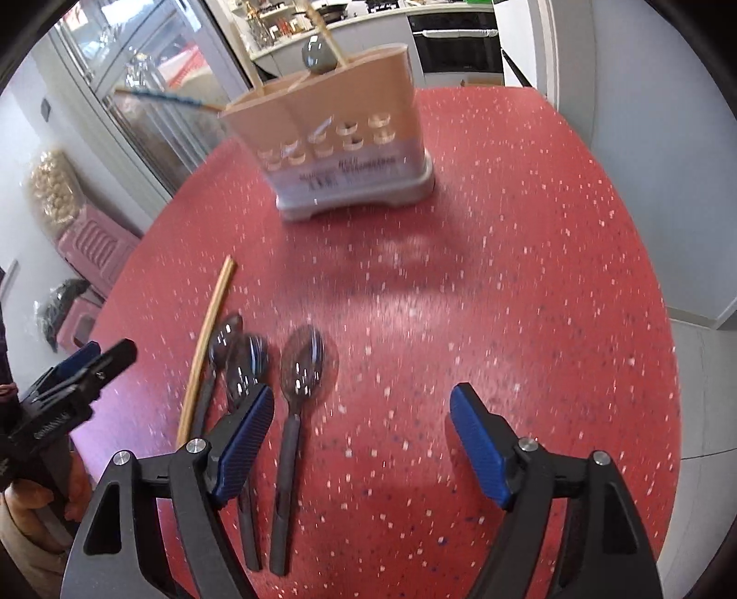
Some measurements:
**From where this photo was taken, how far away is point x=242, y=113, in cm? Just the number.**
16.1

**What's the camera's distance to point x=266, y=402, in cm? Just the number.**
10.8

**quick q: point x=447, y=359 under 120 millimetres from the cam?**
no

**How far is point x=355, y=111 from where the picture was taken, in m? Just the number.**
0.166

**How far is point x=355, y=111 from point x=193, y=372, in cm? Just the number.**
24.4

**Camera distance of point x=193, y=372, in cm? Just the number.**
20.9

